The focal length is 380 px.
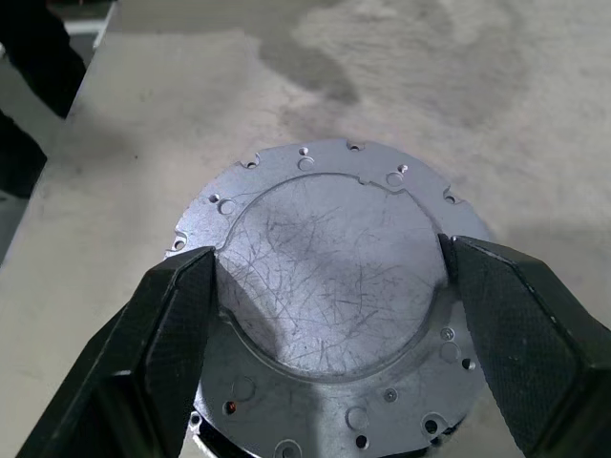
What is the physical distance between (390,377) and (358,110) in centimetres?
14.3

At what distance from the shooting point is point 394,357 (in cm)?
8.8

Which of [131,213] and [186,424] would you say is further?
[131,213]

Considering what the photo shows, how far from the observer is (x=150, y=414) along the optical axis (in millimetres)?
60

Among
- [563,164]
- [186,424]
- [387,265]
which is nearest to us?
[186,424]

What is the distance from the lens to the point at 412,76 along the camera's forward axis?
0.655 feet

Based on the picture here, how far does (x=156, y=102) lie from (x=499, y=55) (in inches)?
7.45

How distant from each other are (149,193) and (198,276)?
0.350 feet

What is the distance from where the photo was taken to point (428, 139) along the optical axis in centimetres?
17.9

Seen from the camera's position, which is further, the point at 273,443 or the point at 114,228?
the point at 114,228

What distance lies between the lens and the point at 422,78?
0.650 ft

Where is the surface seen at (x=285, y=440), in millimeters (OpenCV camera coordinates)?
(-3, 46, 81)

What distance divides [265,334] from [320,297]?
0.053 ft

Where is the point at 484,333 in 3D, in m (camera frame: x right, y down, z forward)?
(0.040, 0.023, 0.081)

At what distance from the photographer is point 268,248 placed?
100 millimetres

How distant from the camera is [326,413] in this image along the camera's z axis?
0.083 metres

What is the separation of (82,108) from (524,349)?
23.6cm

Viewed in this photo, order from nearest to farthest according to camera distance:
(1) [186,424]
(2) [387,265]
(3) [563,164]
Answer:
1. (1) [186,424]
2. (2) [387,265]
3. (3) [563,164]

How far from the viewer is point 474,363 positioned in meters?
0.088

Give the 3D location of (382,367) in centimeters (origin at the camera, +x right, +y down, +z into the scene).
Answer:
(1.9, 3.2, 8.7)

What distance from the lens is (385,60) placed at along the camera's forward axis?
0.208 metres

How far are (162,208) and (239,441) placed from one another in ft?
0.382

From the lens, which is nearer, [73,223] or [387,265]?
[387,265]
